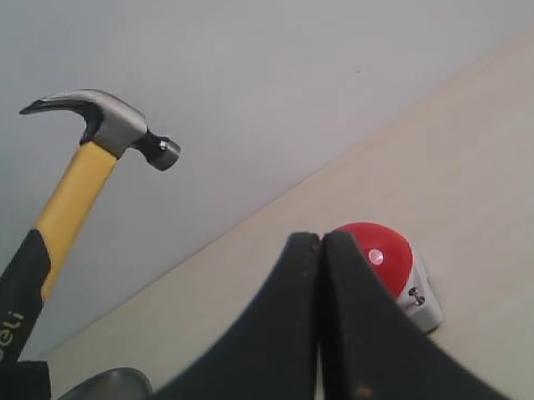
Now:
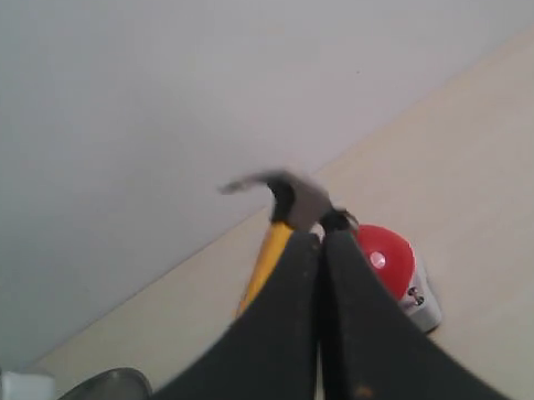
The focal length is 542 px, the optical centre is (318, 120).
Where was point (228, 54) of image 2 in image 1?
[229, 54]
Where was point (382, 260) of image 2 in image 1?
[380, 257]
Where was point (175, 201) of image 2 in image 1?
[176, 201]
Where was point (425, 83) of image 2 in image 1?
[425, 83]
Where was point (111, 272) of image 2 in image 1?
[112, 272]
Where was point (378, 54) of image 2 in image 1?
[379, 54]
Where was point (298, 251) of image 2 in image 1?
on the gripper
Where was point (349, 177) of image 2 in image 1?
[349, 177]
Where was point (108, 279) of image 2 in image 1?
[109, 279]
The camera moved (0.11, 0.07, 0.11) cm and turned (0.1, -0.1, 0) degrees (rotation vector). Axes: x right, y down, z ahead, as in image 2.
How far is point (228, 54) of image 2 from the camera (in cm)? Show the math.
Match in image 1: (229, 54)
Lens distortion: small
Corrected for the turn = (229, 54) rotated by (-0.1, 0.1, 0) degrees = (230, 55)
Disparity in x = 230 − 228 = 2 px, too small to triangulate
Depth by eye ≈ 57.8 cm
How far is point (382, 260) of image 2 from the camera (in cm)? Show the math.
Match in image 1: (380, 257)
Lens distortion: small
Corrected for the turn = (380, 257) rotated by (-0.1, 0.1, 0) degrees = (381, 258)
Disparity in y = 258 − 260 = -2 px, too small to triangulate
Depth by eye ≈ 37.4 cm
